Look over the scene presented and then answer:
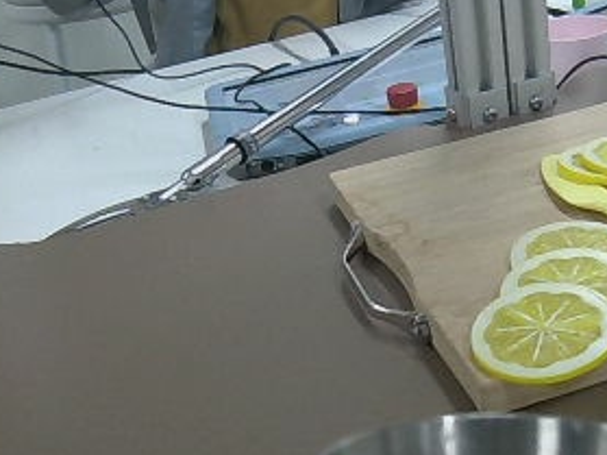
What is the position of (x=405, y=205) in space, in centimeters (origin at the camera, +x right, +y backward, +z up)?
(5.4, -53.0, 1.1)

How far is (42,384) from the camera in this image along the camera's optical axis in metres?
0.48

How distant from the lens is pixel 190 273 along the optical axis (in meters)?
0.55

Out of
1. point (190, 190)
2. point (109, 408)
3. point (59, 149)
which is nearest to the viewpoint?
point (109, 408)

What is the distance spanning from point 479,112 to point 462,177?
10.0 centimetres

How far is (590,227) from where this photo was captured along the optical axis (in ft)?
1.52

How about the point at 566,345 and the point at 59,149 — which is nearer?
the point at 566,345

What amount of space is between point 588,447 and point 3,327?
437mm

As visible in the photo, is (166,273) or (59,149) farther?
(59,149)

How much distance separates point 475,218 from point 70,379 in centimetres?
20.7

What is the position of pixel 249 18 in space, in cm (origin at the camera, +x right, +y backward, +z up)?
(-7.3, -144.5, 28.8)

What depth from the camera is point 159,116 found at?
3.705 ft

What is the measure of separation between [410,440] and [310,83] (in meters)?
0.90

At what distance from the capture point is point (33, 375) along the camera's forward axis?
1.586ft

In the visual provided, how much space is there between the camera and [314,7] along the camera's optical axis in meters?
1.42

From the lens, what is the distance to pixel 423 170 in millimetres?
566

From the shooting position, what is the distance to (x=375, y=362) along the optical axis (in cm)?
43.7

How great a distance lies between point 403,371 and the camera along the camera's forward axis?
16.79 inches

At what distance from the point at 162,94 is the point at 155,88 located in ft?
0.11

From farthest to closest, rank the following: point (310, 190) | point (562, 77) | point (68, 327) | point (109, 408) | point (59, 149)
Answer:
point (59, 149), point (562, 77), point (310, 190), point (68, 327), point (109, 408)

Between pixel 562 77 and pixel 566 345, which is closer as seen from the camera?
pixel 566 345

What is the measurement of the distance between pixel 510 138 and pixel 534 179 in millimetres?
61

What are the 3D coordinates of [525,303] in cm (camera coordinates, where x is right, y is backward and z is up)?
(9.0, -40.6, -3.1)
